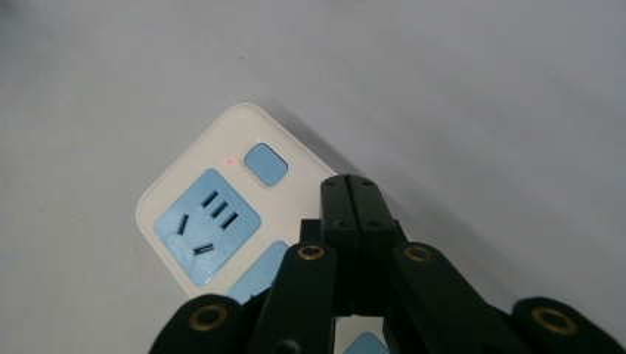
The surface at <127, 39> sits 0.20 m from the camera.
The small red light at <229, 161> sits 0.13 m from the camera.
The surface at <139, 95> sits 0.19 m from the camera.
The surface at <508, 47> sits 0.15 m from the camera.
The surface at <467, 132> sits 0.14 m from the camera.
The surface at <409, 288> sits 0.06 m from the camera.
